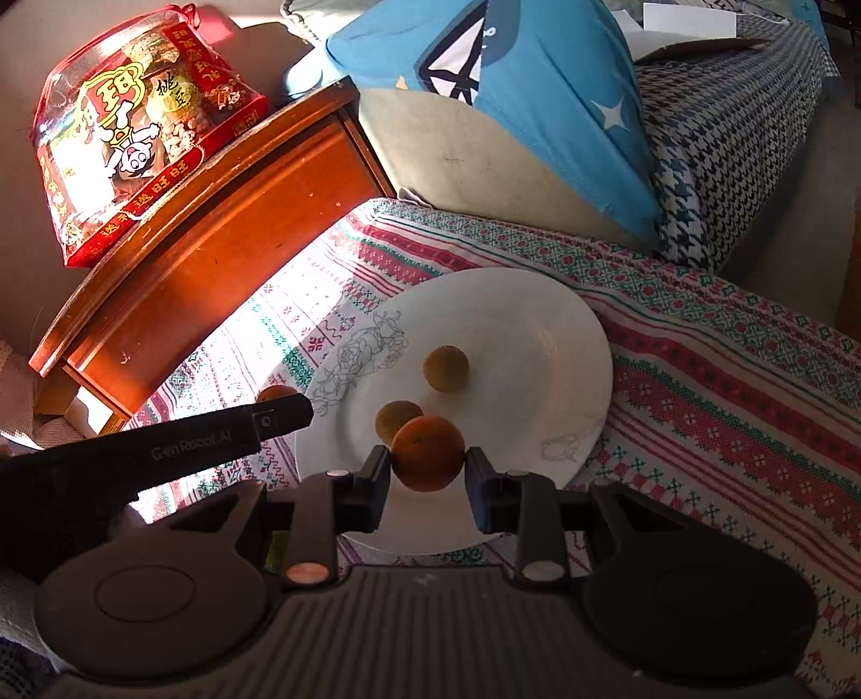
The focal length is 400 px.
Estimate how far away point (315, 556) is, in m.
0.061
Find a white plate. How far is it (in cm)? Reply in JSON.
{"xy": [533, 404], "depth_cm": 20.7}
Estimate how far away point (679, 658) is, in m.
0.032
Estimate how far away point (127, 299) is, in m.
0.343
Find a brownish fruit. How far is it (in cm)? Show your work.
Location: (429, 447)
Edge pixels: (428, 415), (428, 491)
Span in the image = 491 - 415 = 76 px
Physical span ≈ 2.7 cm
Distance = focal length × physical span / span in the image = 400 × 2.7 / 76 = 14.2 cm
